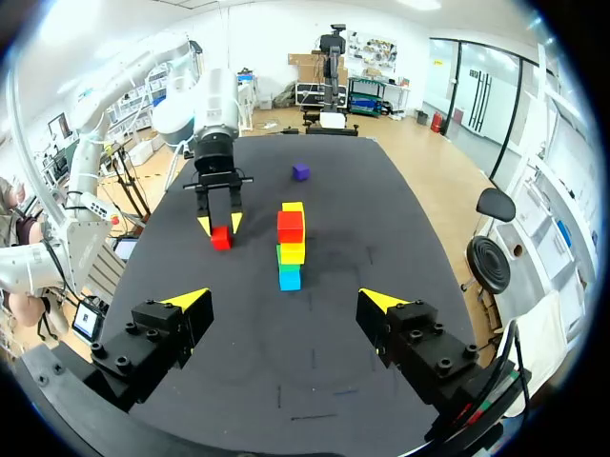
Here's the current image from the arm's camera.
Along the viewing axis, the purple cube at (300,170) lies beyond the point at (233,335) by 23.7 centimeters.
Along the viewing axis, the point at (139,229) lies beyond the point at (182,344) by 99.9 centimeters.
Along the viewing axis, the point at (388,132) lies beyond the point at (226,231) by 245.7 centimeters.
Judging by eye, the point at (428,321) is 5.9 centimeters from the camera.
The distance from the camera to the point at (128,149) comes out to 252.2 centimeters.
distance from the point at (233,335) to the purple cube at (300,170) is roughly 38.7 centimeters
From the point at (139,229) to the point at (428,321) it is 146.6 centimeters.
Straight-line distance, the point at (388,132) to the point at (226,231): 332.9 centimeters.
